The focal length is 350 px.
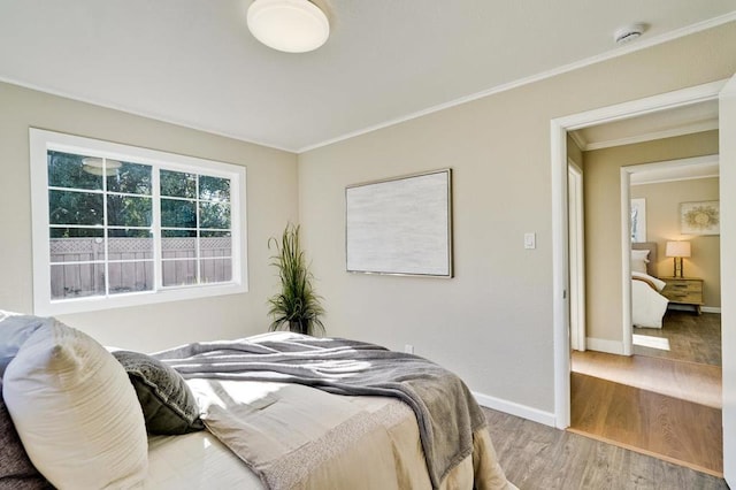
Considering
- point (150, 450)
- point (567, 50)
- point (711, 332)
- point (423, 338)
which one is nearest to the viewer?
point (150, 450)

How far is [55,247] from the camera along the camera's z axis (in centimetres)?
274

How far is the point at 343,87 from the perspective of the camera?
265cm

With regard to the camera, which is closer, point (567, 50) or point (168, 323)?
point (567, 50)

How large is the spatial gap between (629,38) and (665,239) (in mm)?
6020

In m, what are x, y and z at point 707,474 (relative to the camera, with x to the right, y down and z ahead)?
(1.88, 1.27, 1.96)

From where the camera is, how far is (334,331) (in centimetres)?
397

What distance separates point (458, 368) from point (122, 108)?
3.57 meters

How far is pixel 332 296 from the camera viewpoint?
13.1 ft

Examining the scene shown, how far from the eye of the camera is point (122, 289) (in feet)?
10.2

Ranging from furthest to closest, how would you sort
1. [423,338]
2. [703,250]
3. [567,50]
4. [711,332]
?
[703,250]
[711,332]
[423,338]
[567,50]

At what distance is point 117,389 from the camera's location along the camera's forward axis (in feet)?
3.24

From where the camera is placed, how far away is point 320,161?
163 inches

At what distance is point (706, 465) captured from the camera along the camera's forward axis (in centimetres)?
204

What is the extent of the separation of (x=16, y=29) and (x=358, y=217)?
2.68 metres

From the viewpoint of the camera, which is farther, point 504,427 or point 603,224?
point 603,224

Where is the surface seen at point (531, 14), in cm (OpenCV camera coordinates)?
(85, -119, 183)

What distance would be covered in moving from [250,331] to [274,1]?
3192 mm

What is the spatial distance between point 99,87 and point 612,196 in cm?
512

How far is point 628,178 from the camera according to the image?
13.6ft

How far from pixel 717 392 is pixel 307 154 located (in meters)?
4.53

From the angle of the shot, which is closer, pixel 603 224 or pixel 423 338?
pixel 423 338

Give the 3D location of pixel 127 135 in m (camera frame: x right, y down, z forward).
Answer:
(-2.07, -0.94, 3.04)
